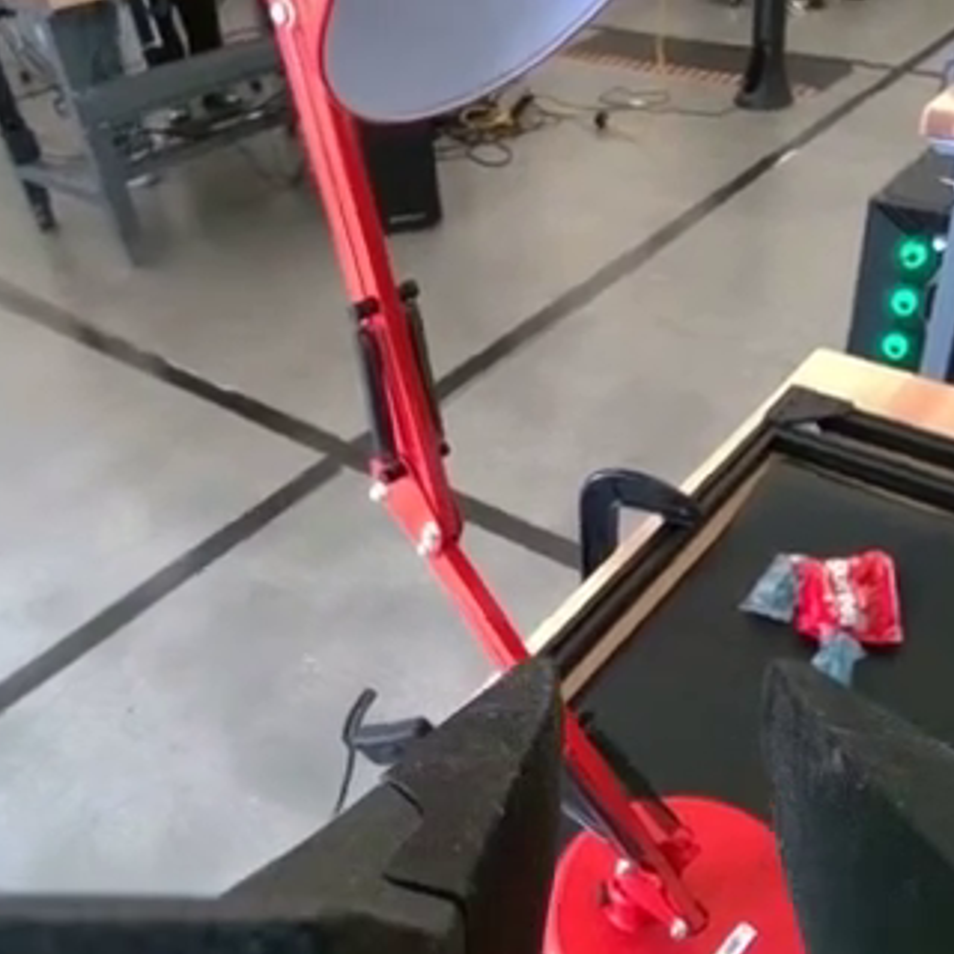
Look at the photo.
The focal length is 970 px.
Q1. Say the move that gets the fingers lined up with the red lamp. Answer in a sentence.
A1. Jog 3.4 centimeters to the right and 30.1 centimeters down.

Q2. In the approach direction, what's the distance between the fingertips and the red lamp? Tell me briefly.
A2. Looks like 28.7 centimeters.

